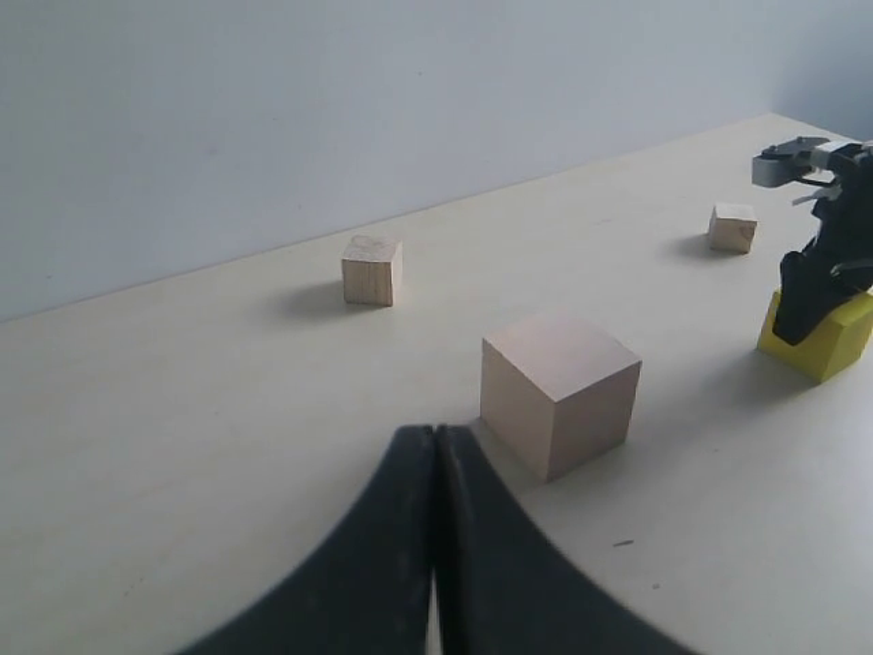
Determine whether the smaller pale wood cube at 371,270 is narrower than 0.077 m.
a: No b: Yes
b: Yes
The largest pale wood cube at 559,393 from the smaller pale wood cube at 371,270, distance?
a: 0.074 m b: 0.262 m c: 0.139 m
b: 0.262 m
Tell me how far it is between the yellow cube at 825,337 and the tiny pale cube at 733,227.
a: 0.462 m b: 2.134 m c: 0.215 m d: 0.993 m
c: 0.215 m
